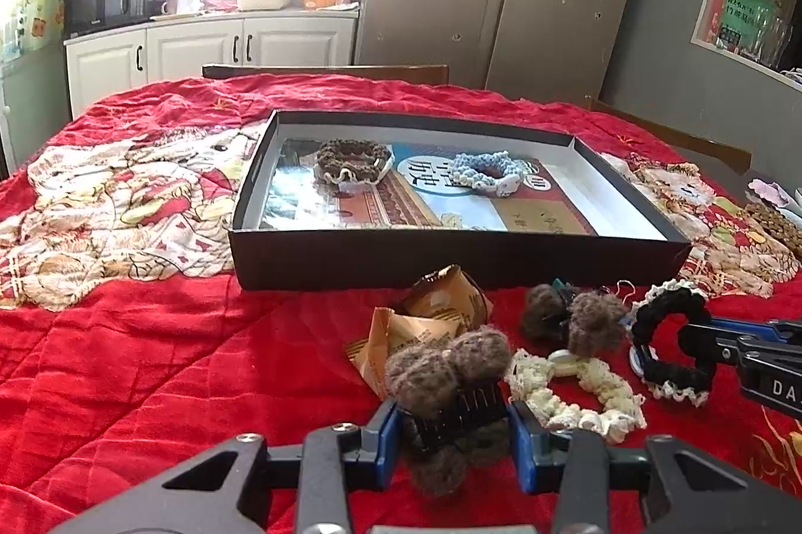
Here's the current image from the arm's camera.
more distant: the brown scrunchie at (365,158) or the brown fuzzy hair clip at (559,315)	brown scrunchie
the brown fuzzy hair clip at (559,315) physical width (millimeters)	30
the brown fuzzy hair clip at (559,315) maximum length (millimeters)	58
